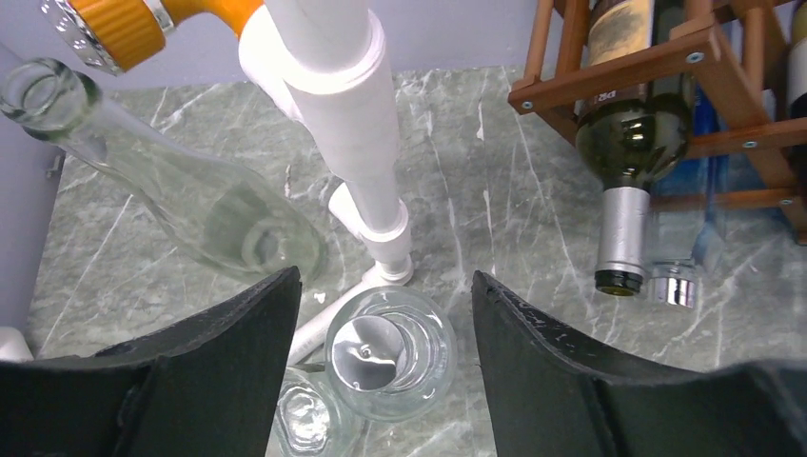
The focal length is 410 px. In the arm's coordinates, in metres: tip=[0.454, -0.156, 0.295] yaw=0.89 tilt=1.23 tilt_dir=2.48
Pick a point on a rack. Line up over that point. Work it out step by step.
Rack: pixel (696, 52)
Spot straight below the gripper: (406, 341)
Error right in the image ≈ 0.163 m
Error up in the image ≈ 0.134 m
Image right, in the arm's axes = (cos(yaw), sin(yaw)) = (cos(0.89), sin(0.89)) = (0.629, 0.777)
Image up, in the arm's axes = (-sin(yaw), cos(yaw)) = (-0.777, 0.629)
Move = error right · image right + error up · image up = 0.163 · (0.629, 0.777) + 0.134 · (-0.777, 0.629) = (-0.002, 0.211) m
Target = tip + move = (0.454, -0.156) + (-0.002, 0.211) = (0.452, 0.055) m
Distance to move = √((-0.002)² + 0.211²) = 0.211 m
Lined up before moving (within 0.02 m)? 0.211 ≥ 0.02, so no
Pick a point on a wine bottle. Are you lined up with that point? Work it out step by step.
Wine bottle: pixel (634, 126)
Spot straight below the gripper: (406, 341)
Error right in the image ≈ 0.157 m
Error up in the image ≈ 0.127 m
Image right, in the arm's axes = (cos(yaw), sin(yaw)) = (cos(0.89), sin(0.89)) = (0.629, 0.777)
Image up, in the arm's axes = (-sin(yaw), cos(yaw)) = (-0.777, 0.629)
Move = error right · image right + error up · image up = 0.157 · (0.629, 0.777) + 0.127 · (-0.777, 0.629) = (0.000, 0.202) m
Target = tip + move = (0.454, -0.156) + (0.000, 0.202) = (0.454, 0.046) m
Distance to move = √(0.000² + 0.202²) = 0.202 m
Lined up (within 0.02 m)? 0.202 ≥ 0.02, so no
